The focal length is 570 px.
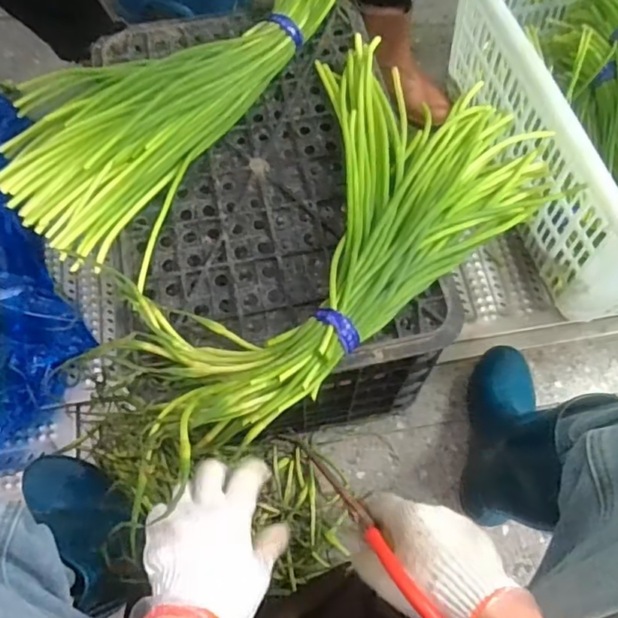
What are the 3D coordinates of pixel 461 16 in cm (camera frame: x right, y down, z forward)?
(22.5, -43.2, 83.9)

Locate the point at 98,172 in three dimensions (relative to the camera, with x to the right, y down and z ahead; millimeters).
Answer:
(-223, -145, 603)

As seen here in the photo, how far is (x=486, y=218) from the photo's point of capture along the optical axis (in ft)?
1.975

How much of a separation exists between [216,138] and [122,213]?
0.439 feet

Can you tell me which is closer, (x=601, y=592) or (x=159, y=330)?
(x=601, y=592)

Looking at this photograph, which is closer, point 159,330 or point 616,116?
point 159,330

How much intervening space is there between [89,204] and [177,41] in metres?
0.255

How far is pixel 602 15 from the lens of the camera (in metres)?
0.845

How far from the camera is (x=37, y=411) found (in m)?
0.764

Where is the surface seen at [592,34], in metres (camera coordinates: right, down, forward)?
(0.416, -0.402, 0.832)

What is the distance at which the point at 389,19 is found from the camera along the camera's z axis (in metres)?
0.870

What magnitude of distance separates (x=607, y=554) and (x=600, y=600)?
0.091 feet

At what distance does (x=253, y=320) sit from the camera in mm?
562

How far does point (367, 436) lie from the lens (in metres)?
0.776

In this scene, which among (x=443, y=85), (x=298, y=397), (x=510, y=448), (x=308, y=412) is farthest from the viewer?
(x=443, y=85)

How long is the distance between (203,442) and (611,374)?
1.993ft

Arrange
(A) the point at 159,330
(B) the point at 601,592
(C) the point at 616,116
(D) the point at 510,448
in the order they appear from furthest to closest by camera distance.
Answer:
(C) the point at 616,116, (D) the point at 510,448, (A) the point at 159,330, (B) the point at 601,592

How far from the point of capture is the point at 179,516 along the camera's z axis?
427mm

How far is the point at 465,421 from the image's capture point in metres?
0.773

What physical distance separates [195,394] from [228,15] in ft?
1.645

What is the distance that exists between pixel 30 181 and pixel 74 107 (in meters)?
0.102

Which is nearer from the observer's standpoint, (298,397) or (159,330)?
(298,397)

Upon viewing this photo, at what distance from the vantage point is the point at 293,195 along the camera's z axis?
61.6 cm
